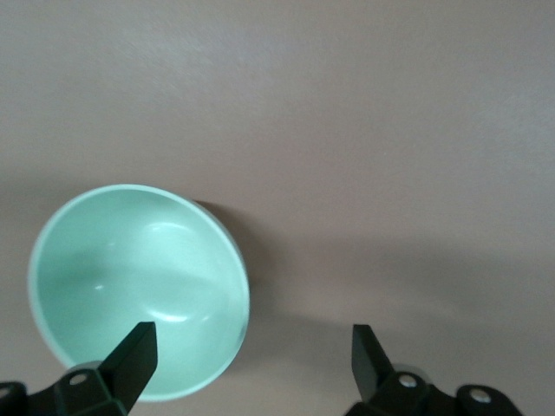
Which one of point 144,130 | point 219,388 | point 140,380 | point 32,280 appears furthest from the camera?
point 219,388

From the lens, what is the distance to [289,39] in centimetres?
21.8

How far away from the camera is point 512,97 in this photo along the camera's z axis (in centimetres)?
21.1

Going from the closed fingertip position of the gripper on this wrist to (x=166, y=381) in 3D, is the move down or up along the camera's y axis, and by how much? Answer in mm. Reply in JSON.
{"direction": "down", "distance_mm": 53}

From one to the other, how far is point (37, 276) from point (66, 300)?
0.084 feet

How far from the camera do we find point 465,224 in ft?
0.738

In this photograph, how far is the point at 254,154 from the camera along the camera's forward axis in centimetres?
23.2

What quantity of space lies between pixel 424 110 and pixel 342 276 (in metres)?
0.124

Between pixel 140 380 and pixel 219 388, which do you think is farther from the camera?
pixel 219 388

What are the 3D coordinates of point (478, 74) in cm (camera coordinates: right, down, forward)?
(12.6, -8.5, 21.1)

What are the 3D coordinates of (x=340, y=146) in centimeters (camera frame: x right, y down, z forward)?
(4.1, -4.3, 22.5)

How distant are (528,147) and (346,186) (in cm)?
11.8

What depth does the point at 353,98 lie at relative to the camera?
22.0 cm

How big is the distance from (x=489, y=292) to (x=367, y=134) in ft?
0.454

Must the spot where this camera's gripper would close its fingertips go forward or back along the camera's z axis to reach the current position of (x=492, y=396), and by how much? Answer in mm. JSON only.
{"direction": "back", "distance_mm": 71}

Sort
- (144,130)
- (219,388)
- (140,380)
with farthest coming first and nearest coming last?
(219,388) > (144,130) > (140,380)

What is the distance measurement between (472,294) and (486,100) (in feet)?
0.428

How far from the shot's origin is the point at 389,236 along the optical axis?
9.10 inches

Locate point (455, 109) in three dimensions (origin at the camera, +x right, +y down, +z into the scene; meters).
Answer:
(0.114, -0.064, 0.215)

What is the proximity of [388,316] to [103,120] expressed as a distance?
24.8 cm

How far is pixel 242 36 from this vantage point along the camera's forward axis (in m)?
0.221

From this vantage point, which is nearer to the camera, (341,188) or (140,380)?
(140,380)

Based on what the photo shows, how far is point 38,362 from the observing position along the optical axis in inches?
10.86

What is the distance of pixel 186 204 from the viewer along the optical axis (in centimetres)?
20.3

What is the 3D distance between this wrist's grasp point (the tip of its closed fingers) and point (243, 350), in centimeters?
10.5

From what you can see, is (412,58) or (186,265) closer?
(412,58)

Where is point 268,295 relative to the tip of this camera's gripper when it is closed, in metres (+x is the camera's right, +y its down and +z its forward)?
(0.002, 0.003, 0.083)
